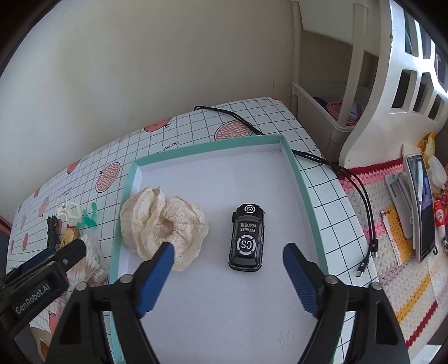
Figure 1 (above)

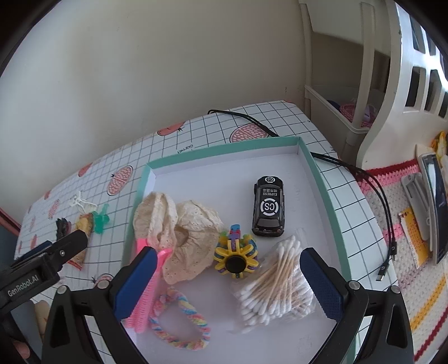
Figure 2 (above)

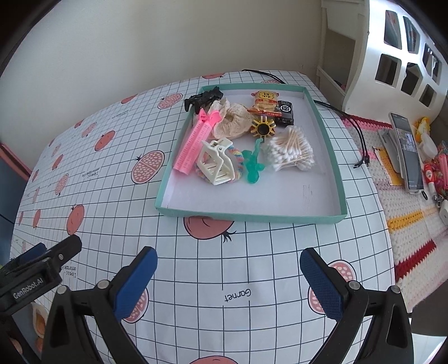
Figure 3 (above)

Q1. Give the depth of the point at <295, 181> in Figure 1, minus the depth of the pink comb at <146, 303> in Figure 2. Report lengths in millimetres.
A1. 74 millimetres

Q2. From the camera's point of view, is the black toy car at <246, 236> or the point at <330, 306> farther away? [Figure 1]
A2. The black toy car at <246, 236>

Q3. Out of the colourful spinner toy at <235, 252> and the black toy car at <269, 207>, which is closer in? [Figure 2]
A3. The colourful spinner toy

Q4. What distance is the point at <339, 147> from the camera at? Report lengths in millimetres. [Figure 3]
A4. 237 millimetres

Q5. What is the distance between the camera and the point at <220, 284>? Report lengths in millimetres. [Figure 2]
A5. 159 millimetres

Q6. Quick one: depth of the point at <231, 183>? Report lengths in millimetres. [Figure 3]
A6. 230 millimetres

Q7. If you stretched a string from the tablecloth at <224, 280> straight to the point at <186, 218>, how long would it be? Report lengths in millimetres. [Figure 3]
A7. 91 millimetres

